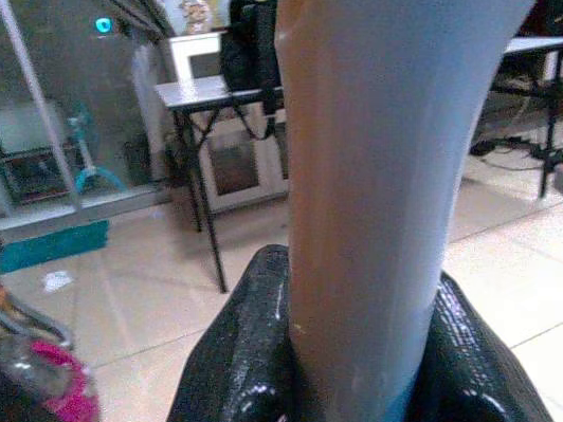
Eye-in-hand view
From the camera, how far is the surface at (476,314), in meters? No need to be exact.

0.07 meters

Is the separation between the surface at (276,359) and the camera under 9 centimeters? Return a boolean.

true

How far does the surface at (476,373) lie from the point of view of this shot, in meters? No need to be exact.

0.06 meters

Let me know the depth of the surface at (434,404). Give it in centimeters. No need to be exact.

6 centimeters

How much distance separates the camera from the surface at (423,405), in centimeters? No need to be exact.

6 centimeters

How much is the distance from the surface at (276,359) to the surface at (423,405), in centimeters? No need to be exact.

2 centimeters

